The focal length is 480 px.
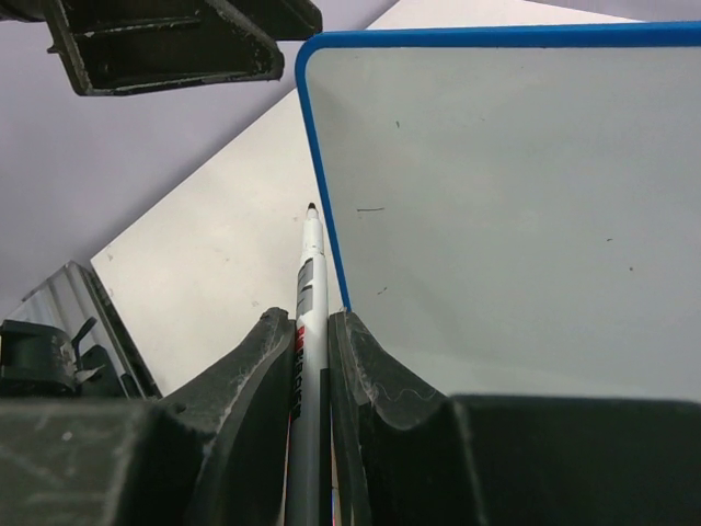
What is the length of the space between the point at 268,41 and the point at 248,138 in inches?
21.55

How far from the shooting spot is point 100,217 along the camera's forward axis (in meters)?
0.67

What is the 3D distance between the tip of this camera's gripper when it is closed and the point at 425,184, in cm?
10.1

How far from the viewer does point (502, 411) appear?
0.107 feet

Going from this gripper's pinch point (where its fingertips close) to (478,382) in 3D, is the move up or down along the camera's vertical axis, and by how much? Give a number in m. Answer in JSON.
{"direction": "down", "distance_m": 0.052}

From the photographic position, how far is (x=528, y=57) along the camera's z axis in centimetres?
16.4

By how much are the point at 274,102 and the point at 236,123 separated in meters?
0.07

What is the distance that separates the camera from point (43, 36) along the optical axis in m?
0.52

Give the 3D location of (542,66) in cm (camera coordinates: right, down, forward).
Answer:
(6.5, -6.7, 16.4)

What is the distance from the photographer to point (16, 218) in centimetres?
60.0

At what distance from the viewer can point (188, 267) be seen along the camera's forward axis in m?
0.59

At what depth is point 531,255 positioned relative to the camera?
8.32 inches

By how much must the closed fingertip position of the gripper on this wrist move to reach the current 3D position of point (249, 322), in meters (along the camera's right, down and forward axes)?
(-0.099, 0.047, 0.365)

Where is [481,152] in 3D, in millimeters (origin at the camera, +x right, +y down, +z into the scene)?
(53, -44, 195)

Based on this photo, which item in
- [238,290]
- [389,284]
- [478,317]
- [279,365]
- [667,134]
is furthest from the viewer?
[238,290]

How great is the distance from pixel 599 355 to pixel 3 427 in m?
0.24

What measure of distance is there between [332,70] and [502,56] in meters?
0.07

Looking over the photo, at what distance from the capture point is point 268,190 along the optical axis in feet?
2.07

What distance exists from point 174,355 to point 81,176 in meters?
0.30

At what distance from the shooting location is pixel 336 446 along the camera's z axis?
3.85 inches

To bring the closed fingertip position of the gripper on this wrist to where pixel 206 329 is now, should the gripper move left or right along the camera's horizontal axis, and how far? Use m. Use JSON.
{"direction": "left", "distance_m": 0.150}

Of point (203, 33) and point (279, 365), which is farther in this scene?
point (203, 33)

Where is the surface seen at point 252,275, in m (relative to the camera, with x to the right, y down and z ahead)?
(-0.115, 0.015, 0.552)

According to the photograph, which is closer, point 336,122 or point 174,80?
point 174,80

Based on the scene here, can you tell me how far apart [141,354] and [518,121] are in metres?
0.50

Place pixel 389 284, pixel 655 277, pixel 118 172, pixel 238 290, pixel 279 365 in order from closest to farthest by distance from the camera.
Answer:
pixel 279 365, pixel 655 277, pixel 389 284, pixel 238 290, pixel 118 172

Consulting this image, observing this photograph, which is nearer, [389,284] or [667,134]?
[667,134]
